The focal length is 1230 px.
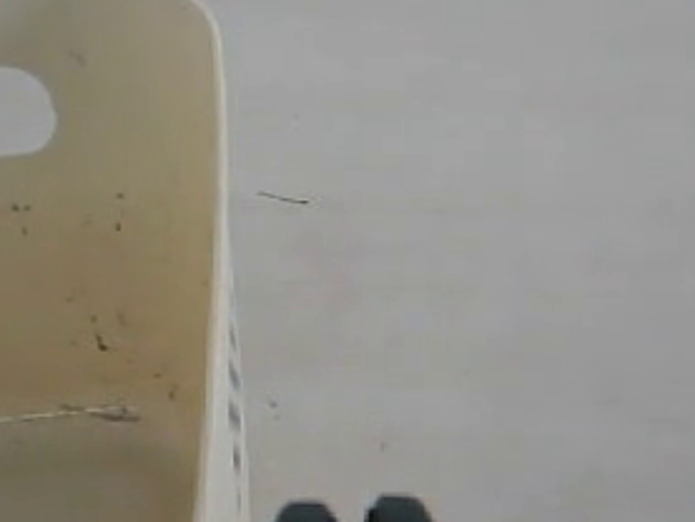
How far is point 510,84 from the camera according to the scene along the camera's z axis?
52.4 cm

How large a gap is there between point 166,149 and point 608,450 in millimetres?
151

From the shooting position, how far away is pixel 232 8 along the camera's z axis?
1.975 ft

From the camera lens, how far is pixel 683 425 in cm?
36.0

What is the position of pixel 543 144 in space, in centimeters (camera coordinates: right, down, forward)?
(7.7, -4.6, 48.5)

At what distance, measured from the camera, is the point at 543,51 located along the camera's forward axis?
544 millimetres

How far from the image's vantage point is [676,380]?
1.231 ft

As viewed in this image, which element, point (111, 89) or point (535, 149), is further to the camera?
point (535, 149)

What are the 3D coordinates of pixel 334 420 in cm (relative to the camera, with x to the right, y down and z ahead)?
(-0.4, 4.8, 37.3)

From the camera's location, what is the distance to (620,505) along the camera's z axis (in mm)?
338

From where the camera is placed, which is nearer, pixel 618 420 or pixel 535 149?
pixel 618 420

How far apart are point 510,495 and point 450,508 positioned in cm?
1.7

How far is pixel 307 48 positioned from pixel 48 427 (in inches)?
9.78

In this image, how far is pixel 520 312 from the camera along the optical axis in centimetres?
40.6

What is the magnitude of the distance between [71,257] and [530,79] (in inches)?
9.53

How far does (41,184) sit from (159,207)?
0.113 feet

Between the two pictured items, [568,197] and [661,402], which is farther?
[568,197]

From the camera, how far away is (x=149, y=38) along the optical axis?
0.315 meters

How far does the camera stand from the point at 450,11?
1.916 feet

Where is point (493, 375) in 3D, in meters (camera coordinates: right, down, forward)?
(0.045, 0.035, 0.383)

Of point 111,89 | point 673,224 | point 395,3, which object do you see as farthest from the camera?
point 395,3

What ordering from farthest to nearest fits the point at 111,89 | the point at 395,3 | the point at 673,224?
the point at 395,3 > the point at 673,224 > the point at 111,89
